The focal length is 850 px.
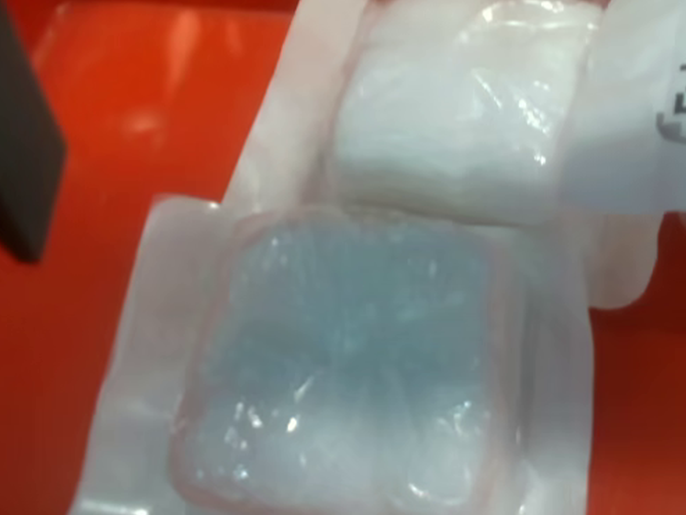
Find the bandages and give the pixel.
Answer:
(351, 393)

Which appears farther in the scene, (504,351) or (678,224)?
(678,224)

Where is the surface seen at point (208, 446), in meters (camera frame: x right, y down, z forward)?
(-0.020, 0.028, 0.127)

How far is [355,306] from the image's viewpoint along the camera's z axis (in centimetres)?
13.3

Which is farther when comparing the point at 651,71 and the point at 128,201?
the point at 128,201

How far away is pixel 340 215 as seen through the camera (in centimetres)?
14.4

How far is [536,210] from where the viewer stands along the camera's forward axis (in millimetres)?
148

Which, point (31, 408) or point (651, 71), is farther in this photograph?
point (31, 408)

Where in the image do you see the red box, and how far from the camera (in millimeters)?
(86, 130), 202 millimeters

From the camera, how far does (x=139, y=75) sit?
0.684ft

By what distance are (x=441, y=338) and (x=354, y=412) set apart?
0.058 ft

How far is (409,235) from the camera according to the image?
139 millimetres

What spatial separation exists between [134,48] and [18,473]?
0.107 metres

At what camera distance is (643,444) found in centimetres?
14.2

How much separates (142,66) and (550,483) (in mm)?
138

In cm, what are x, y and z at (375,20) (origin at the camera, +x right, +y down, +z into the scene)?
(0.6, -4.8, 17.3)

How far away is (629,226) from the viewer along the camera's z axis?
0.148m

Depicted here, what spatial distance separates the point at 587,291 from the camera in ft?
0.499

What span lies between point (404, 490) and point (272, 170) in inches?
2.98
